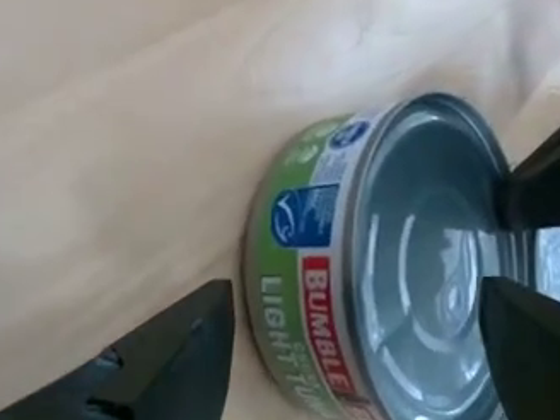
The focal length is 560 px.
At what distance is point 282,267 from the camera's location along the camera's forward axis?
0.119 meters

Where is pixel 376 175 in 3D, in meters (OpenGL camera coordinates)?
(0.021, 0.007, -0.118)

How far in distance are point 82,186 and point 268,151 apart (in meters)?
0.049

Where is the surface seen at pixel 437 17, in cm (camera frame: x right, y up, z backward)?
(5.9, 7.1, -20.3)

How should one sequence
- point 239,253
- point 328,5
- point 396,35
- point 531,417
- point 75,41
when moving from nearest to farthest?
point 531,417 → point 75,41 → point 239,253 → point 328,5 → point 396,35

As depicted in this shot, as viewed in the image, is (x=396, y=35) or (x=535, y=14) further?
(x=535, y=14)

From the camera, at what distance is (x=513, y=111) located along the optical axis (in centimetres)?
24.9

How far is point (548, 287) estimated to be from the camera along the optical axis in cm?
18.5

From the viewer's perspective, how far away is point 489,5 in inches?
9.36

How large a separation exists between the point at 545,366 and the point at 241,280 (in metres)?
0.069

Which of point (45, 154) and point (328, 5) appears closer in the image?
point (45, 154)

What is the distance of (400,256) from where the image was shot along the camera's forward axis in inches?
4.85

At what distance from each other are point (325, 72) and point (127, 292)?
84mm

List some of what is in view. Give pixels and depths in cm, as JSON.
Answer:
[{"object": "green-labelled tin", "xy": [340, 292], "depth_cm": 10.9}]

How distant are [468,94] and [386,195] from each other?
11.8cm

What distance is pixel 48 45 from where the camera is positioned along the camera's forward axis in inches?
3.95

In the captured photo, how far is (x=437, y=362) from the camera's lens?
12.9 centimetres

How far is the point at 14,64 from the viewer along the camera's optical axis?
9.6cm
